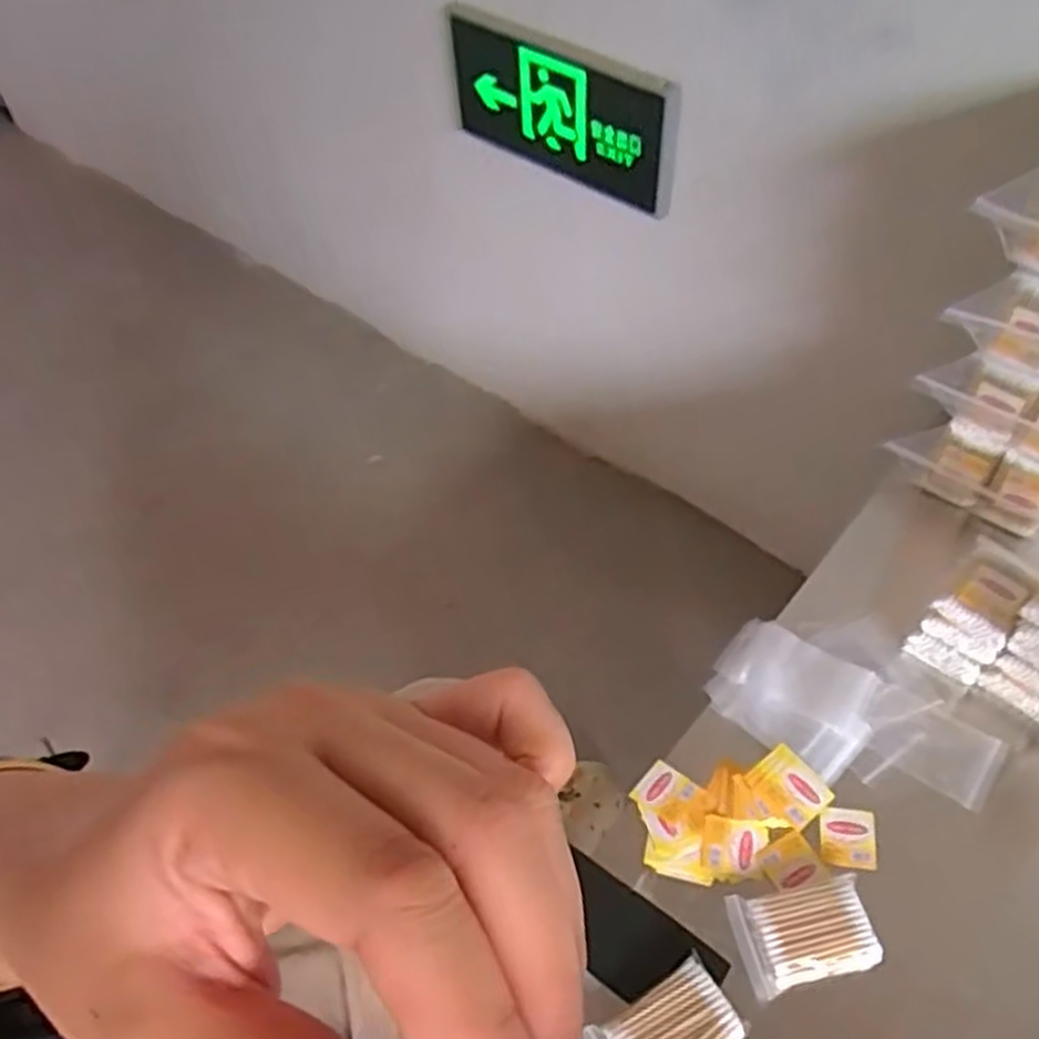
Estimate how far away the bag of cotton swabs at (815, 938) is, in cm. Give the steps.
Edges: (738, 951), (866, 912)
Physical size: about 8.9 cm
Size in the image = sqrt((866 - 738)^2 + (951 - 912)^2) = 134 px
Focal length: about 850 px
Depth = focal length * physical size / size in the image = 850 * 8.9 / 134 = 56.5 cm
